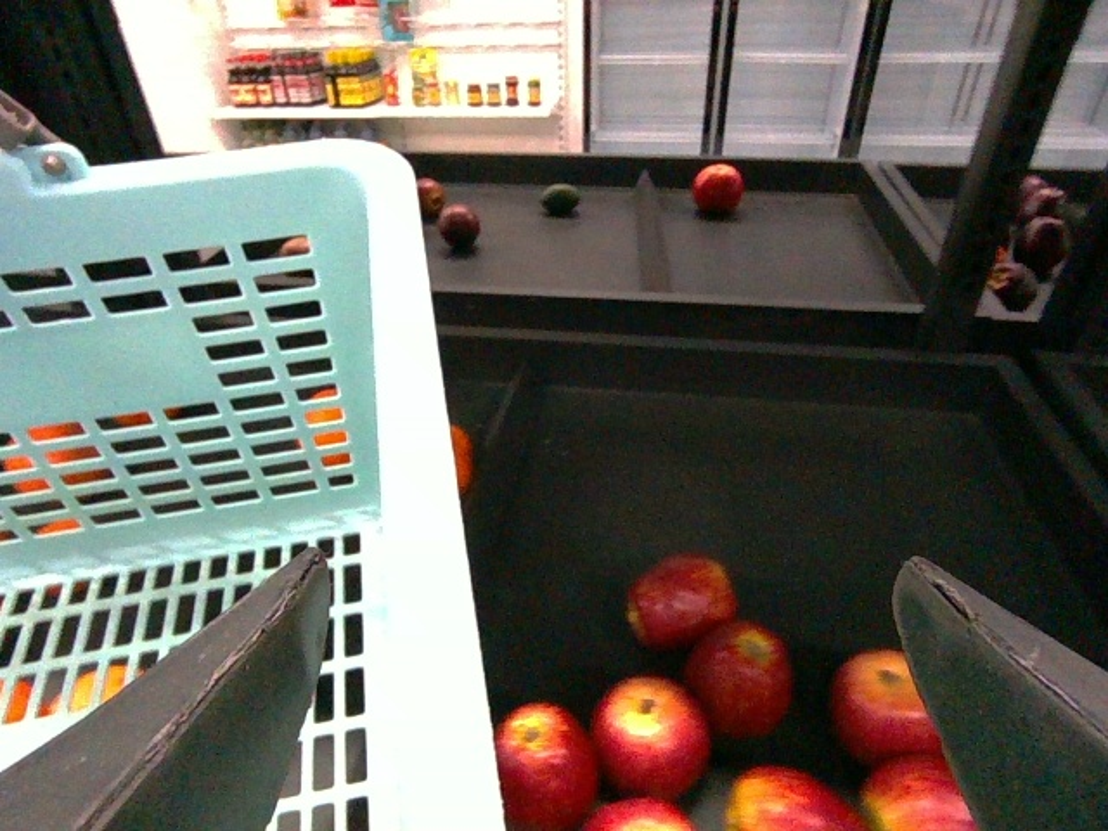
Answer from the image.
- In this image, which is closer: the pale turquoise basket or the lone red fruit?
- the pale turquoise basket
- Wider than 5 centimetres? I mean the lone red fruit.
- yes
